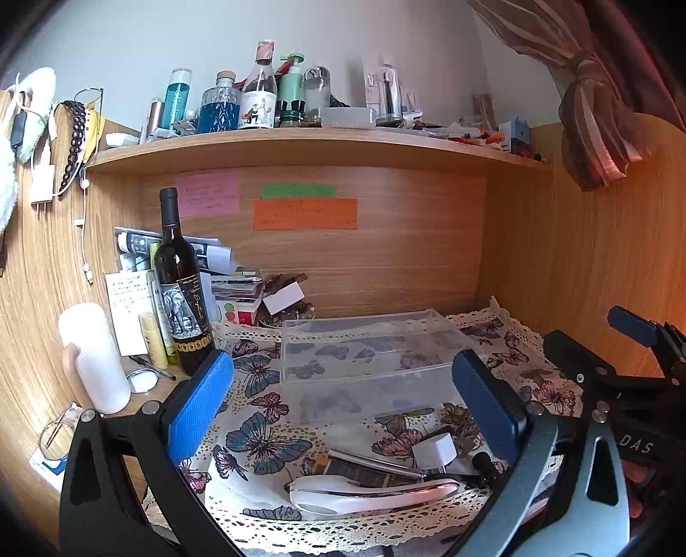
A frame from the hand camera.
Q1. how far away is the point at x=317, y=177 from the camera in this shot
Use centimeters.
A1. 48.4 cm

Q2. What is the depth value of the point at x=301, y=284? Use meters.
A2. 0.537 m

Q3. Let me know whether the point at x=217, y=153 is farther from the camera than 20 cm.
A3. Yep

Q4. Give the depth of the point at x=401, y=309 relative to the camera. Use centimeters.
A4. 58.7 cm

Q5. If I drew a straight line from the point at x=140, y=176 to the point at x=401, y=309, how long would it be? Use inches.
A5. 25.6 in

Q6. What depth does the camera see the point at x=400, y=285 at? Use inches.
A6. 22.5 in

